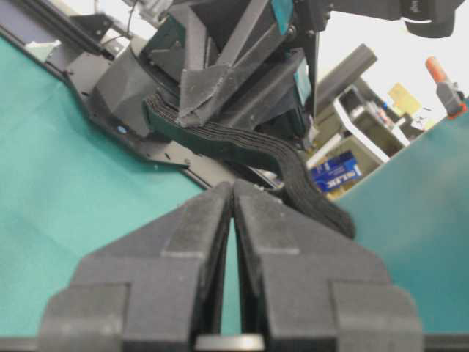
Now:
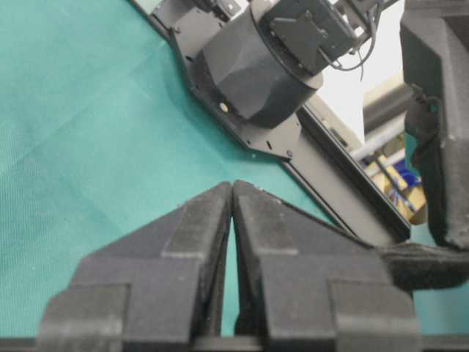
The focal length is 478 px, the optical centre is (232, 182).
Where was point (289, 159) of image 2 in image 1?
[187, 166]
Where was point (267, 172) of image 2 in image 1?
[171, 179]
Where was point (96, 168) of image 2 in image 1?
[16, 186]
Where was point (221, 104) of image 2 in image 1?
[119, 127]
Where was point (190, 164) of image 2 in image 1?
[98, 178]
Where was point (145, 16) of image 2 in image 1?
[40, 64]
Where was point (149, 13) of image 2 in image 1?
[43, 61]
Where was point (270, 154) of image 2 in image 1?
[169, 163]
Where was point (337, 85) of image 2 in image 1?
hidden
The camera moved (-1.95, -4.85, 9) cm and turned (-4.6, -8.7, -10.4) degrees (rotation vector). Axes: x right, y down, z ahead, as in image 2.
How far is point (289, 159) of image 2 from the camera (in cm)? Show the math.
Same point in image 1: (187, 166)
Lens distortion: small
With the camera's turn undone = (187, 166) rotated by (4.6, 8.7, 10.4) degrees = (266, 126)
Parallax in y = 126 − 159 = -33 px
Pixels from centre = 126 − 182 = -56 px
Depth = (focal length × move down − pixels from centre × move ahead) / parallax = (478 × (-4.85) − (-56) × 9) / (-33) = (-2318.3 − (-504)) / (-33) = -1814.3 / (-33) = 55.0 cm
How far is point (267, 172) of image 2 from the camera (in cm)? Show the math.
Same point in image 1: (171, 179)
Lens distortion: small
With the camera's turn undone = (171, 179) rotated by (4.6, 8.7, 10.4) degrees = (248, 136)
Parallax in y = 136 − 172 = -36 px
Pixels from centre = 136 − 182 = -46 px
Depth = (focal length × move down − pixels from centre × move ahead) / parallax = (478 × (-4.85) − (-46) × 9) / (-36) = (-2318.3 − (-414)) / (-36) = -1904.3 / (-36) = 52.9 cm
